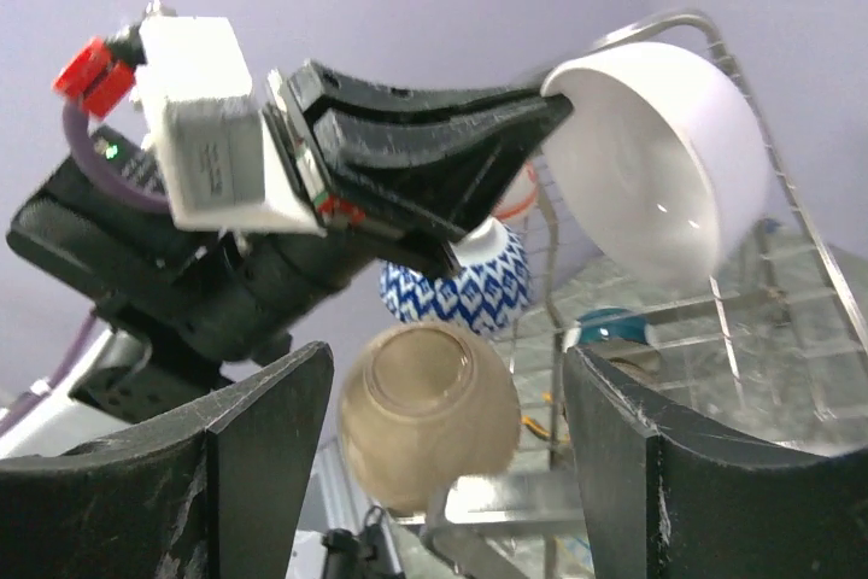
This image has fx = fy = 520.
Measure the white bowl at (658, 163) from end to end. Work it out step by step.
True size ~ 9.6 cm
Edge pixels: (606, 51), (716, 271)
Size in the image = sqrt((716 - 606)**2 + (271 - 51)**2) = 246 px
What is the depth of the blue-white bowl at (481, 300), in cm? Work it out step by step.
True size ~ 9.8 cm
Edge pixels: (396, 317), (527, 260)
Size in the image = sqrt((527 - 396)**2 + (317 - 260)**2) = 143 px
Depth = focal length * true size / size in the image = 520 * 9.8 / 143 = 35.6 cm
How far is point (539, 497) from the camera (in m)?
0.22
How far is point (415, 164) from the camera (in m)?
0.21
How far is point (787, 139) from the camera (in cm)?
65.8
